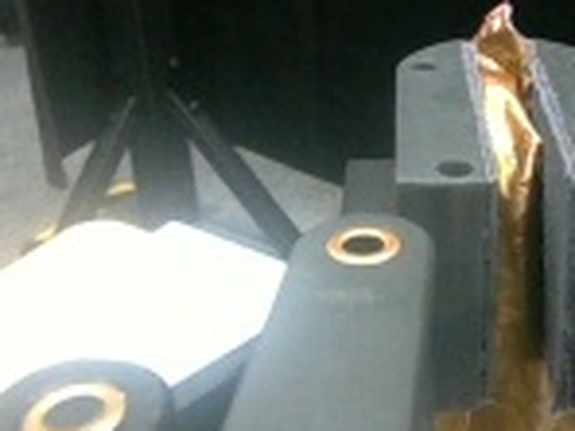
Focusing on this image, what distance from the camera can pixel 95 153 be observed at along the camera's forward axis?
62.04 inches

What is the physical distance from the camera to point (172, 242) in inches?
20.91

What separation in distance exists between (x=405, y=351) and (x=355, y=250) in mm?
17

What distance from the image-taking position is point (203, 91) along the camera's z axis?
1.559 meters

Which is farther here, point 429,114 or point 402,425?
point 429,114

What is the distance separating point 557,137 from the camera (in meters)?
0.085

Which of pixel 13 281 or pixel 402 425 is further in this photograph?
pixel 13 281

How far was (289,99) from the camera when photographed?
54.91 inches

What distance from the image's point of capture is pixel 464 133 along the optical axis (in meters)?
0.088

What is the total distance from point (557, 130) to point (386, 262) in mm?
28

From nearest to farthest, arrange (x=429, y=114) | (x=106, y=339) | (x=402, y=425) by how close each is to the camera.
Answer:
1. (x=402, y=425)
2. (x=429, y=114)
3. (x=106, y=339)

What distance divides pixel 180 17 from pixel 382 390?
4.955 feet

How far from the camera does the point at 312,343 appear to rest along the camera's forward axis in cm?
6.4

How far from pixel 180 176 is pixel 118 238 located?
113.7 cm

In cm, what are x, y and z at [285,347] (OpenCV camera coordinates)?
(0.0, 1.0, 6.4)

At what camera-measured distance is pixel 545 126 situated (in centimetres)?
9.0

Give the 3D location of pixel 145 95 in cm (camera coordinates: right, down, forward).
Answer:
(-24.1, -21.5, 154.4)

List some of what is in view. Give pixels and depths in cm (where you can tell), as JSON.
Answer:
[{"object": "coppery foil bag", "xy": [510, 157]}, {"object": "black tripod", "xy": [153, 141], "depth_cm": 161.6}]
